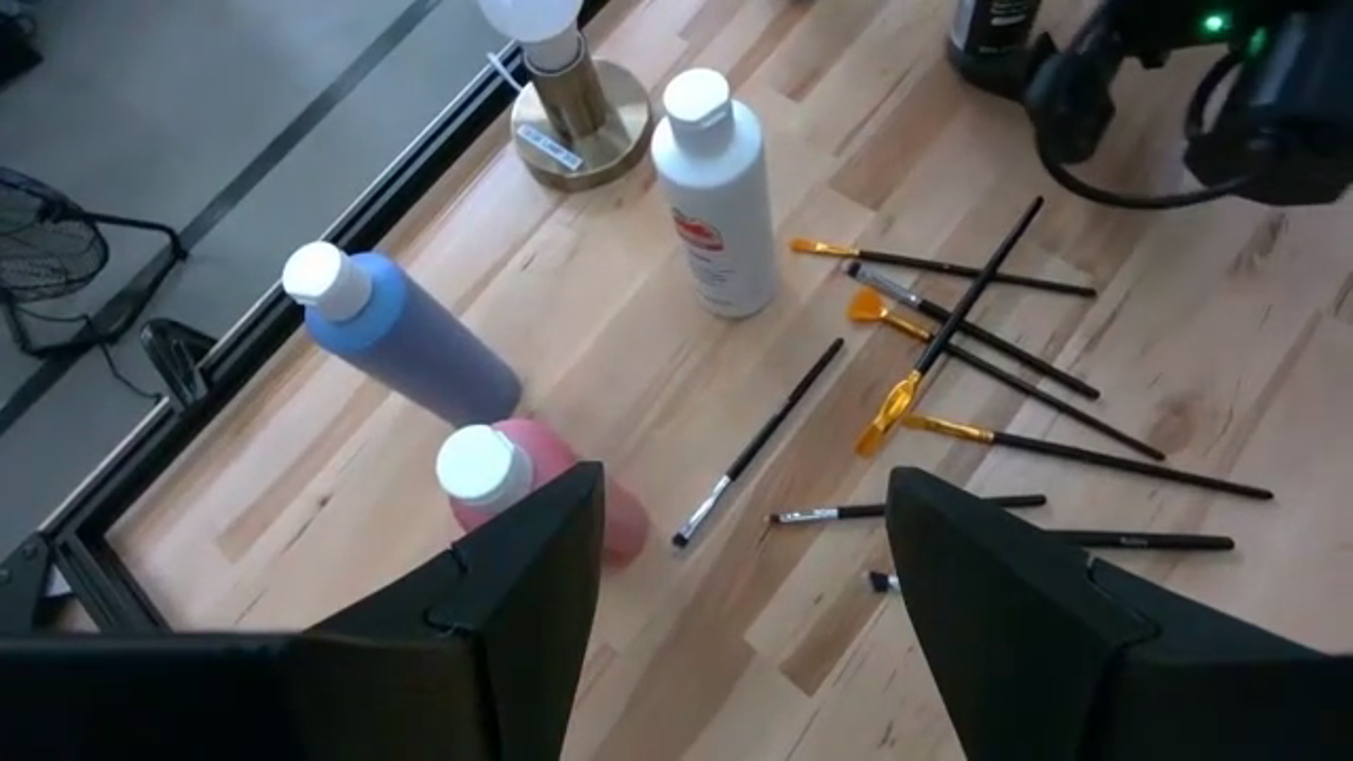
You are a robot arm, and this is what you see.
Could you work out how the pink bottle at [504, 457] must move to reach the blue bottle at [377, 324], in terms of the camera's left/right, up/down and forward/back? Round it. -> left: 3 inches, up: 2 inches, forward: 2 inches
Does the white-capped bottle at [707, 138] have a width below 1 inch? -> no
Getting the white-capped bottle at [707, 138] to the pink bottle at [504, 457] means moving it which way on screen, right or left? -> left
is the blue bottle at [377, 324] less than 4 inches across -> yes
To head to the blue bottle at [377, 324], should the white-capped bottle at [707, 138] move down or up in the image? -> down
